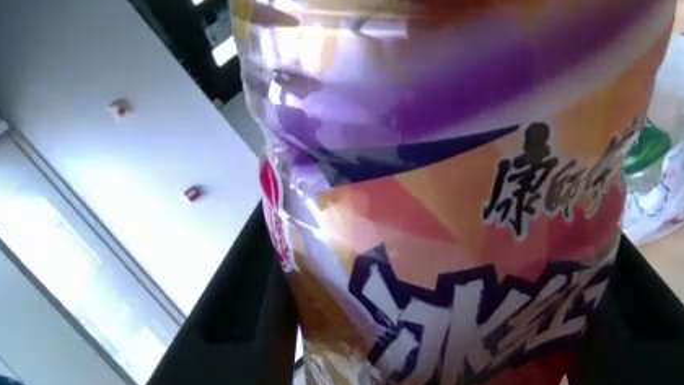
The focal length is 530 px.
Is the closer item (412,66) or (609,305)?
(412,66)

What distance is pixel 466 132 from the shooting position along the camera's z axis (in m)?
0.07

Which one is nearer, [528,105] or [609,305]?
[528,105]

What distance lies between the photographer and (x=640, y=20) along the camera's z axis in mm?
61

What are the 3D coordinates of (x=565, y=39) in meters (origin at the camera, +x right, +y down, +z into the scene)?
(0.026, -0.017, 0.060)

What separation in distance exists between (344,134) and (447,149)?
1.3cm

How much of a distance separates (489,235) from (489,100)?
19mm

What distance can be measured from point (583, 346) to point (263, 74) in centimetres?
6.6

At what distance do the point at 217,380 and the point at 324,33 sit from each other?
0.05m

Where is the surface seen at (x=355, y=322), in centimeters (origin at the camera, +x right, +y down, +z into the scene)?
(0.2, 2.0, 8.2)

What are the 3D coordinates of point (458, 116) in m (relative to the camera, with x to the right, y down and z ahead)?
(0.014, -0.009, 0.064)

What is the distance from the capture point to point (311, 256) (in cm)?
8.1

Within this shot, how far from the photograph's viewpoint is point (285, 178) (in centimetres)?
7.8

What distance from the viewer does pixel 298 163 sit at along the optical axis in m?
0.07

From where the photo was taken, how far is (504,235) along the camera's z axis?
7.1 cm

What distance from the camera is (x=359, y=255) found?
0.07 m

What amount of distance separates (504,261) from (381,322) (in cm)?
2.0

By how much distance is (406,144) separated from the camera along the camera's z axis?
6.6cm

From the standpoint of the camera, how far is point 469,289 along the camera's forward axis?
0.245 ft

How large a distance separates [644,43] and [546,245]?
29 millimetres
